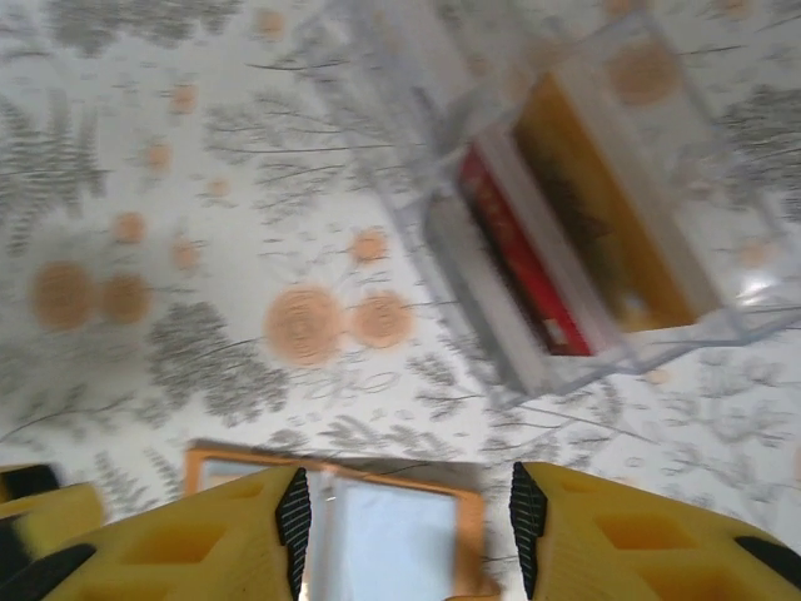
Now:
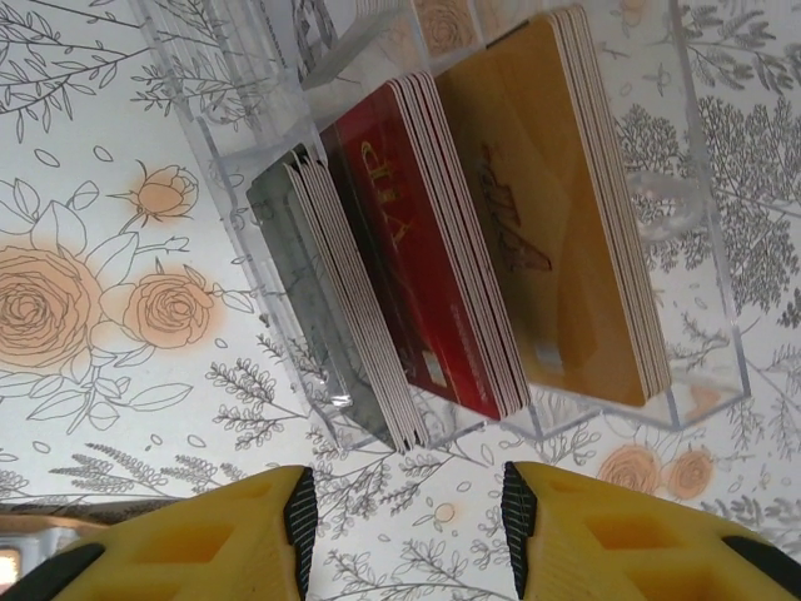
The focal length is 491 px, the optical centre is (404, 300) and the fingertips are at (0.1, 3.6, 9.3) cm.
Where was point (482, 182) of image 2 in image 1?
[552, 183]
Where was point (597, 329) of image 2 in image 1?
[650, 269]
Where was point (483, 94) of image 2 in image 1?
[540, 127]
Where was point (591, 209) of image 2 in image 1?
[613, 184]
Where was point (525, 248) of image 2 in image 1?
[592, 222]
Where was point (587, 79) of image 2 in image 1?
[593, 100]
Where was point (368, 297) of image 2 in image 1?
[499, 285]
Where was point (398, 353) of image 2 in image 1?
[530, 328]
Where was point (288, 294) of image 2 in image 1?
[458, 302]
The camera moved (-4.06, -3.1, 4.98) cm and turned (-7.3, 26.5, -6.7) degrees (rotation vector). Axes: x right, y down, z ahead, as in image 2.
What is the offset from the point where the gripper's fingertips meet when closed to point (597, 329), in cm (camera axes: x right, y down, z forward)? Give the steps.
Match in image 1: (650, 269)
Lens distortion: small
Without the rotation = (650, 269) rotated by (7.3, -26.5, 6.7) degrees = (412, 225)
Shift in x = 412 - 597 = -185 px
Pixels from centre = 412 - 404 = 8 px
Depth = (focal length * move right - pixels from centre * move ahead) / shift = (491 * (-4.06) - 8 * 4.98) / (-185) = (-1993.46 - 39.84) / (-185) = -2033.3 / (-185) = 11.0 cm
Right of the camera = (x - centre x) * depth / focal length = (597 - 404) * 11.0 / 491 = 4.3 cm
Down from the camera = (y - centre y) * depth / focal length = (329 - 300) * 11.0 / 491 = 0.6 cm
Offset = (right, down, depth) - fingertips = (4.3, 0.6, 11.0) - (0.1, 3.6, 9.3) = (4.2, -3.0, 1.7) cm
Between the fingers? no
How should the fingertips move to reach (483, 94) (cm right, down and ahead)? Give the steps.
Match in image 1: (540, 127)
Lens distortion: small
Without the rotation = (540, 127) rotated by (7.3, -26.5, 6.7) degrees = (333, 63)
Shift in x = 333 - 483 = -150 px
Pixels from centre = 333 - 404 = -71 px
Depth = (focal length * move right - pixels from centre * move ahead) / shift = (491 * (-4.06) - (-71) * 4.98) / (-150) = (-1993.46 - (-353.58)) / (-150) = -1639.88 / (-150) = 10.9 cm
Right of the camera = (x - centre x) * depth / focal length = (483 - 404) * 10.9 / 491 = 1.8 cm
Down from the camera = (y - centre y) * depth / focal length = (94 - 300) * 10.9 / 491 = -4.6 cm
Offset = (right, down, depth) - fingertips = (1.8, -4.6, 10.9) - (0.1, 3.6, 9.3) = (1.7, -8.2, 1.6) cm
Between the fingers? no
